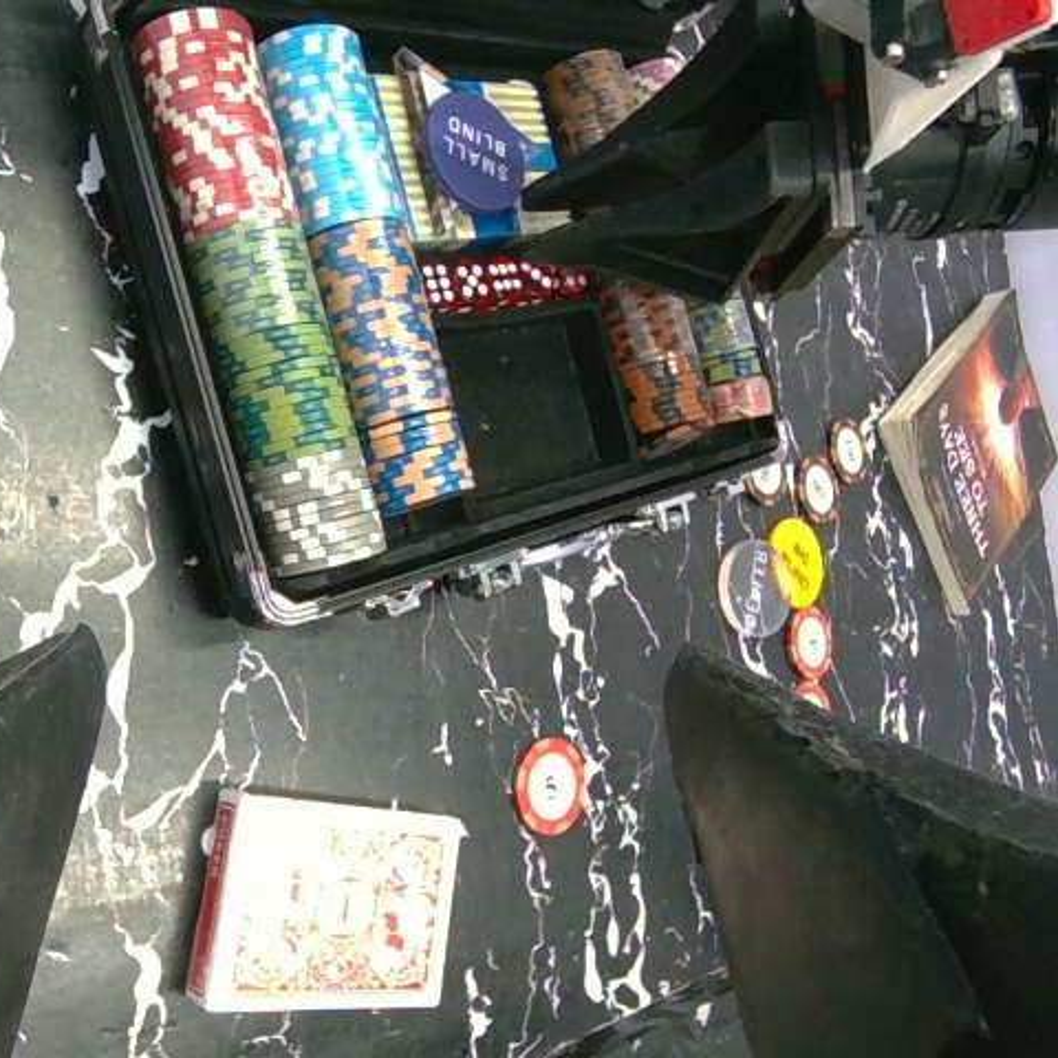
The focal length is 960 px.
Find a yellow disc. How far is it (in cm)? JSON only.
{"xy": [794, 538], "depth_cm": 52.0}
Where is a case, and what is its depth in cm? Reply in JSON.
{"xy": [574, 490], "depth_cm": 38.7}
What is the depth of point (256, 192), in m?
0.293
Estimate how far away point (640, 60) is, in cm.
42.9
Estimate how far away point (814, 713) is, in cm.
10.7
